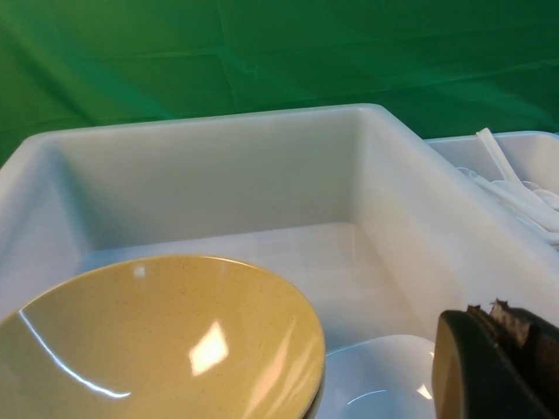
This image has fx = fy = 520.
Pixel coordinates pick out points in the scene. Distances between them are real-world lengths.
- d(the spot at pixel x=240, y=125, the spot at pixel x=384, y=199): 7 inches
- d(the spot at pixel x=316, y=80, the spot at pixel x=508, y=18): 10 inches
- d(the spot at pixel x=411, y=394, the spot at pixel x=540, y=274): 6 inches
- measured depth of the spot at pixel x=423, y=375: 17 inches
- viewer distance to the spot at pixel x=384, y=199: 24 inches
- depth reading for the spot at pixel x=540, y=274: 13 inches
